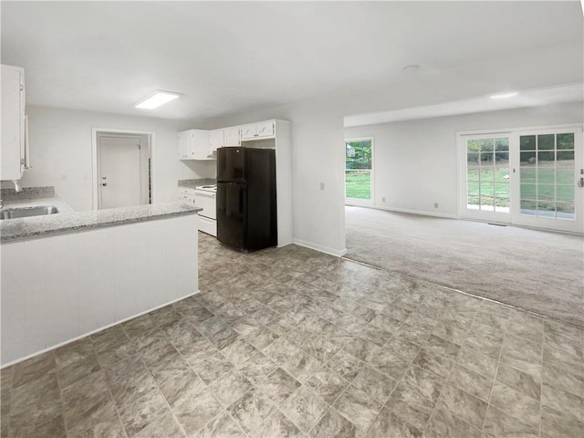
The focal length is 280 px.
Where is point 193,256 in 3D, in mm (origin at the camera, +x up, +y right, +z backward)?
(-397, -1029, -2969)

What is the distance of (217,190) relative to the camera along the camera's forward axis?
4.84m

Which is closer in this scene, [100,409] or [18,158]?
[100,409]

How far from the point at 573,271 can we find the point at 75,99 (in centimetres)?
713

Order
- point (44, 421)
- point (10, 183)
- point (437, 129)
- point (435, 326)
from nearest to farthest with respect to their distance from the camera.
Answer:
point (44, 421)
point (435, 326)
point (10, 183)
point (437, 129)

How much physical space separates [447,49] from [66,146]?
5.79 metres

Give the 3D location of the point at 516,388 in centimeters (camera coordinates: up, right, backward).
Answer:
(-103, 136, -172)

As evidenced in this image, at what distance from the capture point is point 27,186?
460 centimetres

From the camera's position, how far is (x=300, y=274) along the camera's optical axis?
358 centimetres

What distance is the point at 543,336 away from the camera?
224 centimetres

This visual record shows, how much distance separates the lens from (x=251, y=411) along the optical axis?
1572 millimetres

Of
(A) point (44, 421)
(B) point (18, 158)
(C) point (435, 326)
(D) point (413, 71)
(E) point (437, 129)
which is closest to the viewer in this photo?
(A) point (44, 421)

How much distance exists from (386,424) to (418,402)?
27 centimetres

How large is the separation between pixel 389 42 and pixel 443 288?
251 cm

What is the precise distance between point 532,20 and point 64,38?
353 centimetres

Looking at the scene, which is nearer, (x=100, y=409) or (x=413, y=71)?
(x=100, y=409)

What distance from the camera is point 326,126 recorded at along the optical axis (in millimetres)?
4160

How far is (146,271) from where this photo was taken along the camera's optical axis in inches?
103

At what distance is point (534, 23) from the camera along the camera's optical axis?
2.05 m

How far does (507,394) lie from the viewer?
1.67 metres

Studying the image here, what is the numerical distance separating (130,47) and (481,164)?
22.4 feet

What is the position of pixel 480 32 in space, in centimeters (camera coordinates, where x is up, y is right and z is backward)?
(144, 145, -218)

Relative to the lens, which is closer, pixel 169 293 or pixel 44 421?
pixel 44 421
